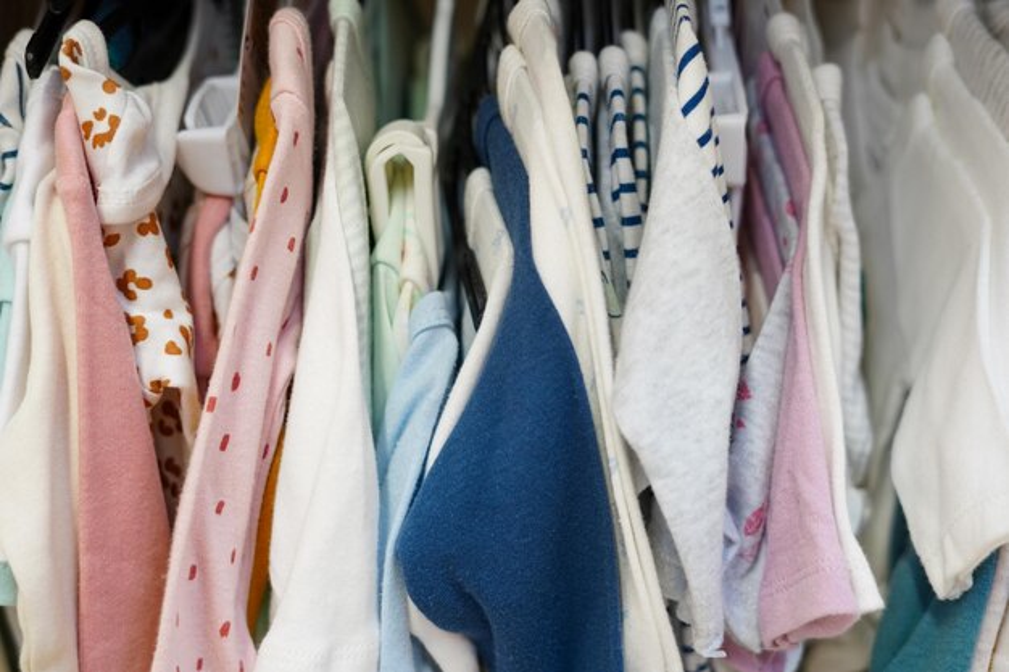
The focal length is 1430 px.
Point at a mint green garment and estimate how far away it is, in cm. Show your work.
Position in the image: (390, 289)
Edges: (377, 424), (400, 160)
Span in pixels = sqrt((400 - 377)^2 + (424 - 160)^2) = 265 px
Physical span: about 11.0 cm
Depth = focal length * physical span / span in pixels = 1430 * 11.0 / 265 = 59.4 cm
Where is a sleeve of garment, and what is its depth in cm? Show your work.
Position in the image: (687, 368)
Edges: (672, 92), (697, 648)
Span in pixels = sqrt((697 - 672)^2 + (648 - 92)^2) = 557 px
Physical span: about 20.6 cm
Depth = focal length * physical span / span in pixels = 1430 * 20.6 / 557 = 52.9 cm
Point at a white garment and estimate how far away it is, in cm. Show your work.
Position in the image: (821, 289)
Edges: (792, 18), (859, 613)
Span in pixels = sqrt((859 - 792)^2 + (613 - 18)^2) = 599 px
Physical span: about 23.8 cm
Depth = focal length * physical span / span in pixels = 1430 * 23.8 / 599 = 56.8 cm
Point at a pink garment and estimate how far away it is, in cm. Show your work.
Position in the image: (798, 447)
Edges: (764, 55), (803, 640)
Span in pixels = sqrt((803 - 764)^2 + (640 - 55)^2) = 586 px
Physical span: about 23.1 cm
Depth = focal length * physical span / span in pixels = 1430 * 23.1 / 586 = 56.4 cm
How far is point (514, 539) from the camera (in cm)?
52.0
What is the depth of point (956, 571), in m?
0.538
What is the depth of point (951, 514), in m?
0.541
